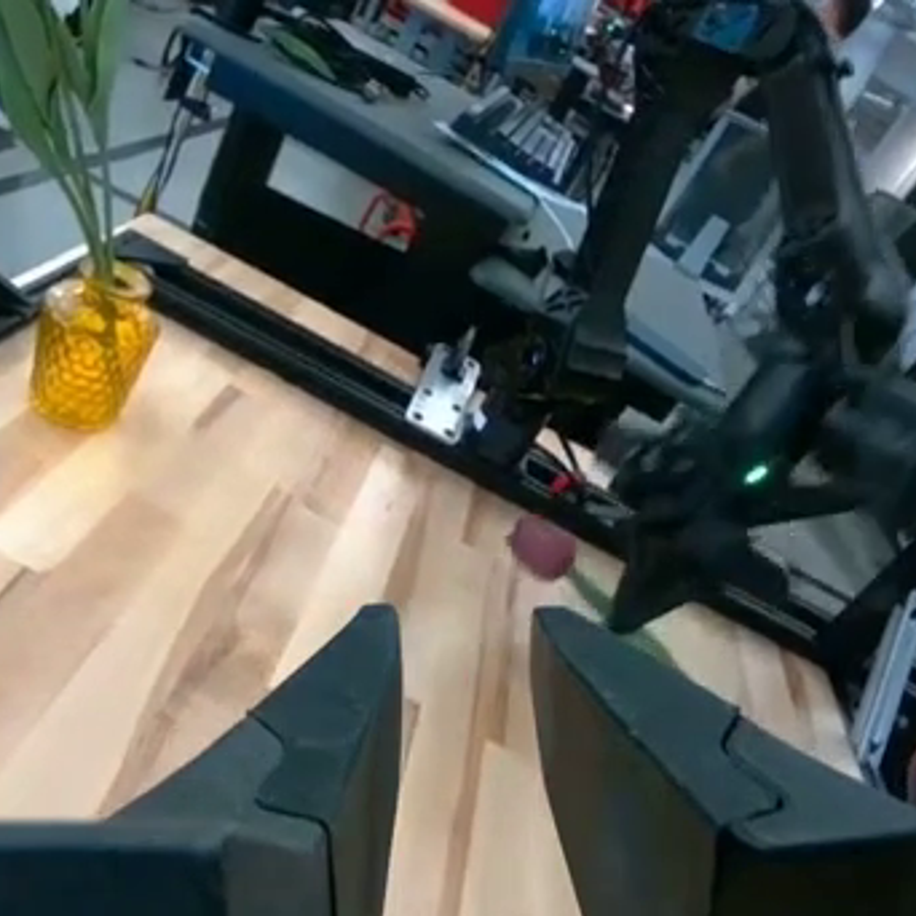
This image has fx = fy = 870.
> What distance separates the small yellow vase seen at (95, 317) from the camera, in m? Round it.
approx. 0.55 m
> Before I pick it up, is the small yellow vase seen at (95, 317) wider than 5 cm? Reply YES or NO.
YES
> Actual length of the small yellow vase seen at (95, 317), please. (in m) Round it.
approx. 0.10 m
